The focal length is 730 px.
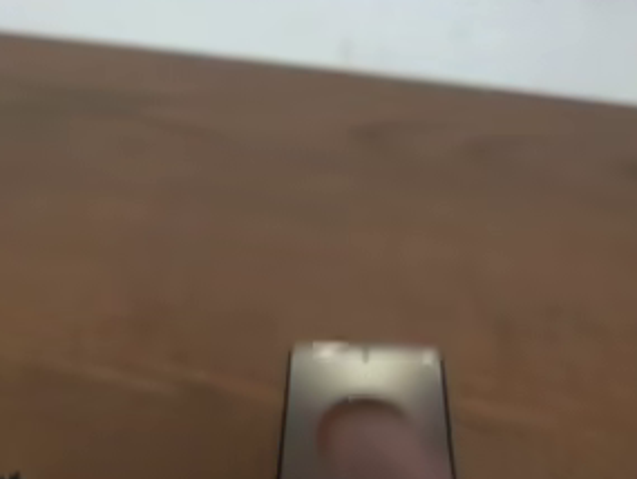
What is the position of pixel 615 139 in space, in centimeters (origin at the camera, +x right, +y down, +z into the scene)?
(22.7, -7.6, 54.5)

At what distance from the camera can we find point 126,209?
447 millimetres

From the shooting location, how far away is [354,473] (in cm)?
31.3

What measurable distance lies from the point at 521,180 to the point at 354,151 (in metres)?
0.12

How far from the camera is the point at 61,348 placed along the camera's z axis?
0.36 meters

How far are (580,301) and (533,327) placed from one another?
0.04m

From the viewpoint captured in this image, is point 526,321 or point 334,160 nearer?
point 526,321

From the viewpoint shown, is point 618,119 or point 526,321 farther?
point 618,119

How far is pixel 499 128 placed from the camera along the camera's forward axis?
54.6 cm

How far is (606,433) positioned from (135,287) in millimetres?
252

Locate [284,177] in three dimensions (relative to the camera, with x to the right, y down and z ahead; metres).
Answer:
(-0.021, -0.040, 0.482)

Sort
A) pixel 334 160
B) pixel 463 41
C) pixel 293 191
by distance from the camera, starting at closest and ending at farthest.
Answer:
pixel 293 191 < pixel 334 160 < pixel 463 41

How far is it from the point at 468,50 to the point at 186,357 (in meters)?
0.36

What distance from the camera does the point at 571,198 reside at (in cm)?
48.4

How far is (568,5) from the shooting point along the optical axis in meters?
0.55

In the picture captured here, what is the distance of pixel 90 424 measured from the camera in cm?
32.8

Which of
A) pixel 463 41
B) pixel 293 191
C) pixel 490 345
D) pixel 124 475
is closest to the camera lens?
pixel 124 475

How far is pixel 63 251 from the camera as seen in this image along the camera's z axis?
1.364 feet

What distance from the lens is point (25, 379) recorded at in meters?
0.35

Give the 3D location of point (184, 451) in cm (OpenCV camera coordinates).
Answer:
(-5.9, 9.3, 31.9)

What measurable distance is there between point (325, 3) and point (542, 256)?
271 mm

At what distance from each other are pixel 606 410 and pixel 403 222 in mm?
167

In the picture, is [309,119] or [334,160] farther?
[309,119]
